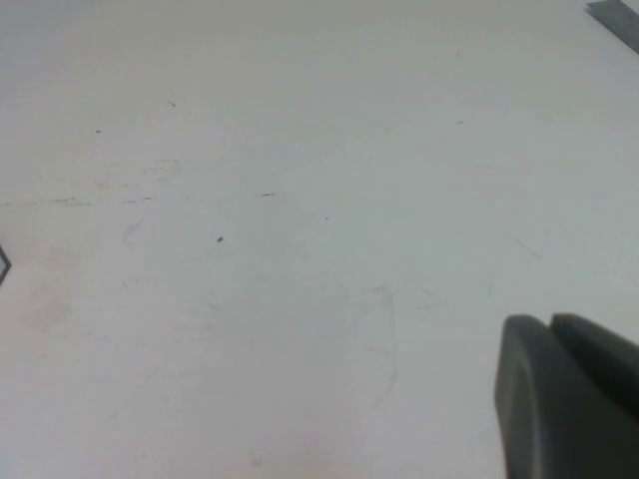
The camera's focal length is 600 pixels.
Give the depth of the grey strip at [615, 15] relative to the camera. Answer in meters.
Estimated at 0.549m.
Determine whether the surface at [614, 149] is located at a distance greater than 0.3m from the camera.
Yes
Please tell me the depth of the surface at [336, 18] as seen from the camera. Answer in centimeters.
60.7cm or so.
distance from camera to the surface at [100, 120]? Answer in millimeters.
Roughly 501mm from the viewpoint.
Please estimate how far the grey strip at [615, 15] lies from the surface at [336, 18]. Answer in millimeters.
Approximately 256mm.
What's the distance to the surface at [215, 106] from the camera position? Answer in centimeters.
Looks like 49.9cm.
